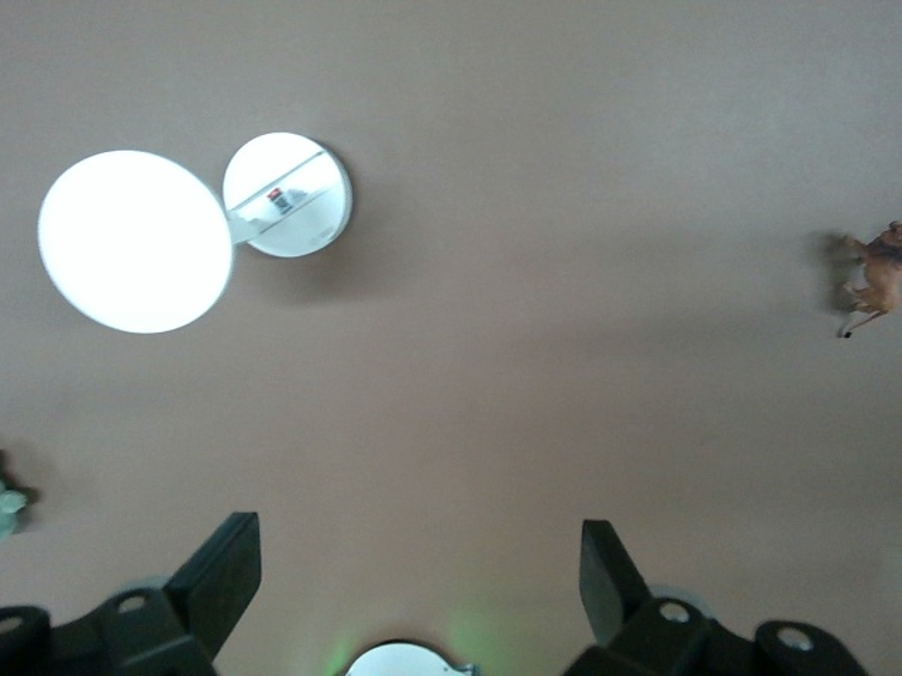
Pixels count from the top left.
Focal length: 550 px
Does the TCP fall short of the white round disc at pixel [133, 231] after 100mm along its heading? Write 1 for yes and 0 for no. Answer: 1
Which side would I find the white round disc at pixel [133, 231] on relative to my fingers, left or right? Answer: left
